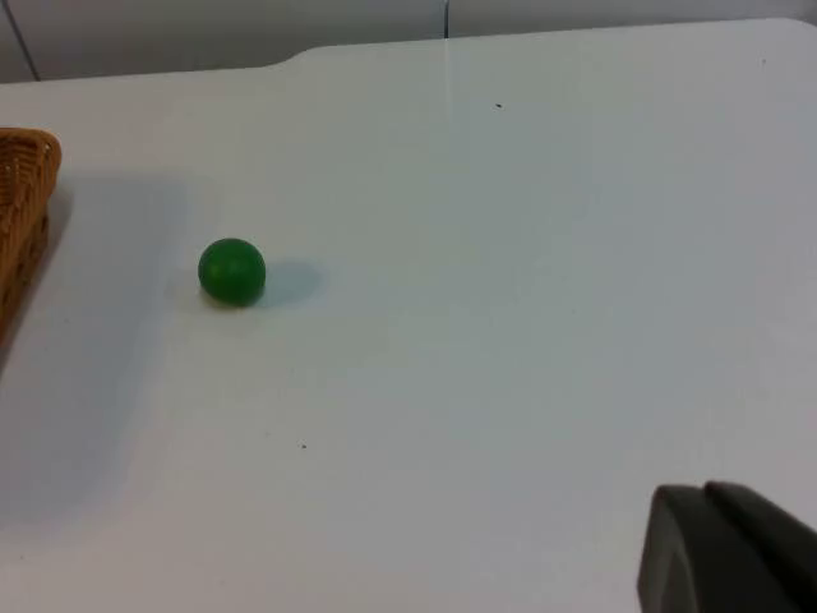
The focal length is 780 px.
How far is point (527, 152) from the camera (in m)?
0.628
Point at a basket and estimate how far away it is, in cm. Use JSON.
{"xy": [24, 192], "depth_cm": 49.2}
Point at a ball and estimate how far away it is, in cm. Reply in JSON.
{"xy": [231, 271], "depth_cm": 49.4}
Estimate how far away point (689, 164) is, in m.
0.613
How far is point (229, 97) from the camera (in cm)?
68.8
